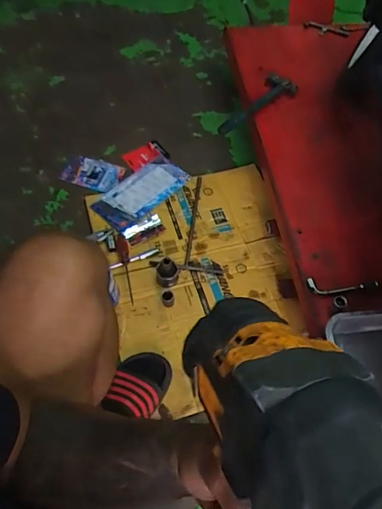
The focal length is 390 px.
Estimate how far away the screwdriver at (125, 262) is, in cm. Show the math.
Opposite edges: (122, 234), (132, 305)
Real span across the line of sight ≈ 17.3 cm
Span in pixels = √((132 - 122)² + (305 - 234)²) = 72 px
Depth = focal length × real span / span in pixels = 390 × 17.3 / 72 = 93.7 cm
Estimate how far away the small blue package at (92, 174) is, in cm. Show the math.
Opposite edges: (66, 164), (118, 182)
Real span across the line of sight ≈ 15.9 cm
Span in pixels = √((118 - 66)² + (182 - 164)²) = 55 px
Depth = focal length × real span / span in pixels = 390 × 15.9 / 55 = 112.7 cm
